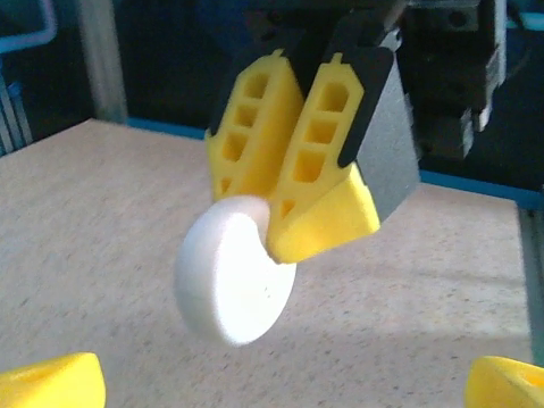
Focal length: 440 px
Next, the distance between the surface at <147, 80> and the white charging case at <232, 284>. Answer in cm. 73.0cm
What's the distance to the surface at <147, 80> from the camera position? Answer in cm. 78.6cm
How much farther off is the surface at <445, 238> than the surface at <298, 398>? Answer in cm. 18.0cm
I'm trying to figure out if the surface at <528, 106> or the white charging case at <232, 284> is closer to the camera. Which? The white charging case at <232, 284>
